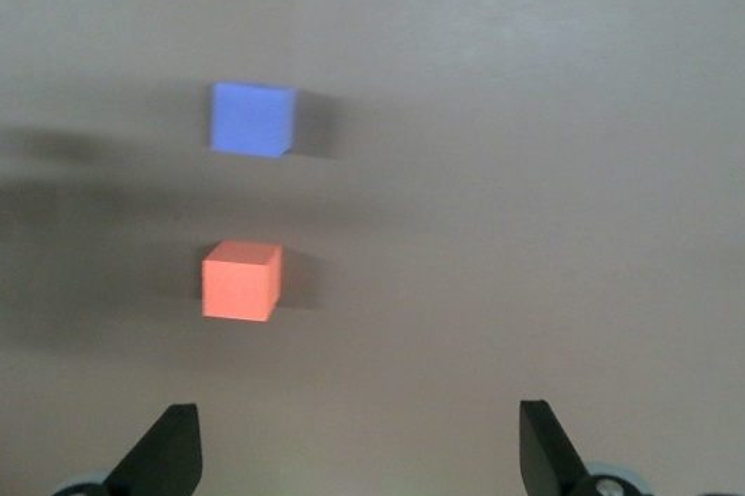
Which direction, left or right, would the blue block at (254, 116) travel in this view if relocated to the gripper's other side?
right
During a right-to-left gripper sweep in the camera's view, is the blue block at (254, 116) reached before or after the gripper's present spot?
after
